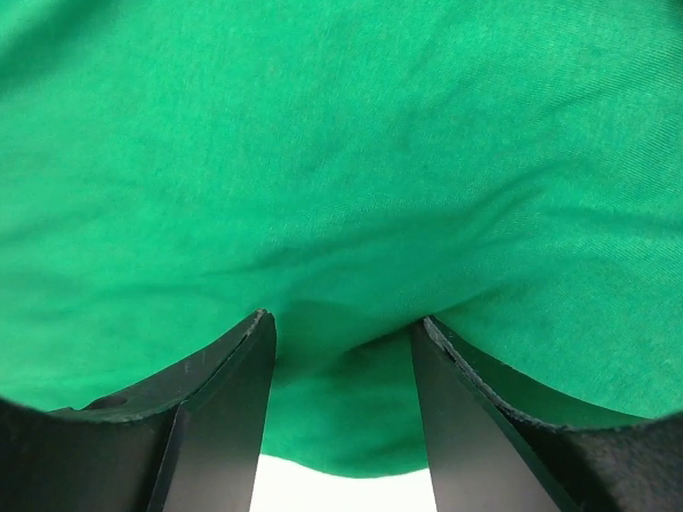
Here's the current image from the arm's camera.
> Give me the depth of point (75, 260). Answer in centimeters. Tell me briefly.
16.0 centimetres from the camera.
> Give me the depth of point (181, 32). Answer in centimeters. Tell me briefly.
13.8 centimetres from the camera.
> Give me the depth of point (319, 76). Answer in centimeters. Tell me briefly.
13.2 centimetres from the camera.
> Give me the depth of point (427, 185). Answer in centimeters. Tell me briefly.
13.3 centimetres from the camera.
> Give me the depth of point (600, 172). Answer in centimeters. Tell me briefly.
12.6 centimetres from the camera.
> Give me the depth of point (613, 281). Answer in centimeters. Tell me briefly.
13.4 centimetres from the camera.
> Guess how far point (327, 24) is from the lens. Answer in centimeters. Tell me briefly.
12.9 centimetres, roughly.
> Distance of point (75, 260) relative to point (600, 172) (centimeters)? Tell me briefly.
Somewhere around 17.4 centimetres.
